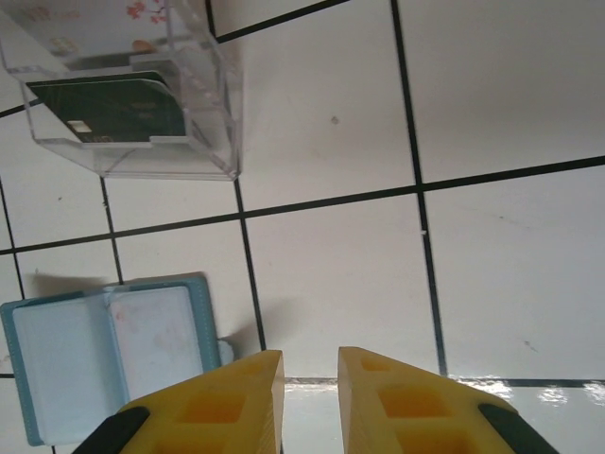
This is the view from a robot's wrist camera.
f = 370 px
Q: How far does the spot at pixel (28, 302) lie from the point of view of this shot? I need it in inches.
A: Depth: 10.0 inches.
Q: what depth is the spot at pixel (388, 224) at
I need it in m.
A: It's roughly 0.192 meters from the lens.
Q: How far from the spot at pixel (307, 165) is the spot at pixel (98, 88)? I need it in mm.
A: ~111 millimeters
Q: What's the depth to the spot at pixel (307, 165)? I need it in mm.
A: Close to 202 millimeters.
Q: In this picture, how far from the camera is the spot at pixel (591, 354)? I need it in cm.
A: Roughly 16.8 centimeters.
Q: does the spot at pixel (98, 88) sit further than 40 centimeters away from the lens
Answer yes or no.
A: no
